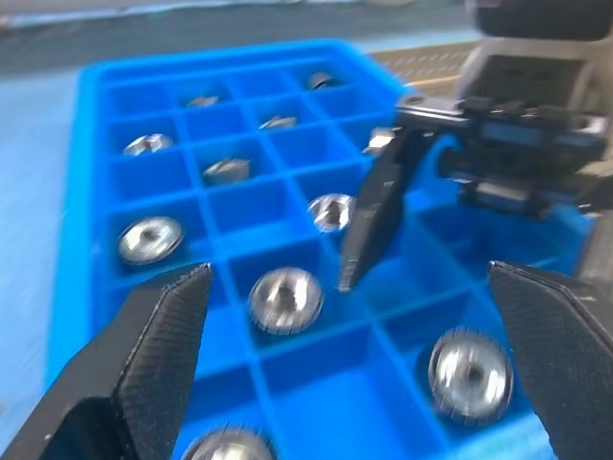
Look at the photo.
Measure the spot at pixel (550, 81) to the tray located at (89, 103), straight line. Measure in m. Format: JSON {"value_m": 0.285}
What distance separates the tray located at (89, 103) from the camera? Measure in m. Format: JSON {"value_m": 0.287}
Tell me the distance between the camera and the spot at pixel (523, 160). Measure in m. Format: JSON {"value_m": 0.152}
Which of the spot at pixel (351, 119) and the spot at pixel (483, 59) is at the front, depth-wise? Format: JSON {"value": "spot at pixel (483, 59)"}
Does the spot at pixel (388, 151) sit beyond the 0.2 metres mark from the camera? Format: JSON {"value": false}
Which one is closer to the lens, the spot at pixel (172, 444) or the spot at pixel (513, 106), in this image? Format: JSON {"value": "spot at pixel (172, 444)"}
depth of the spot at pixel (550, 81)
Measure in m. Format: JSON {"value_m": 0.136}
